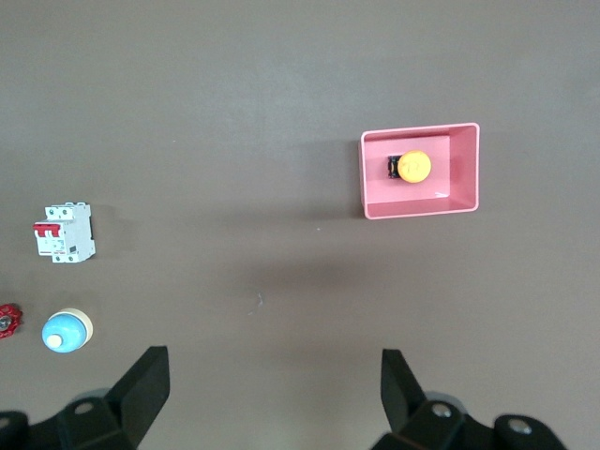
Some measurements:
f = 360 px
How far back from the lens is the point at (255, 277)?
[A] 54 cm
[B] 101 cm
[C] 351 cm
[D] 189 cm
A
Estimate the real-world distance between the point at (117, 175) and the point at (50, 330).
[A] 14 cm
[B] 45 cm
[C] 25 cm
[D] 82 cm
C
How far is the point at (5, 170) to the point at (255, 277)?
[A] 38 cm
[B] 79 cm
A
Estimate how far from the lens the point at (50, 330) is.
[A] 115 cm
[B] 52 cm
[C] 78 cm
B
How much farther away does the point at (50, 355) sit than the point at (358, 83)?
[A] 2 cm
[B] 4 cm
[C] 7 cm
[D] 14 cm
C
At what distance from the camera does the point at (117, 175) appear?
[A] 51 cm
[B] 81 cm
A
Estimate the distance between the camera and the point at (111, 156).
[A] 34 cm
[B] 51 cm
B
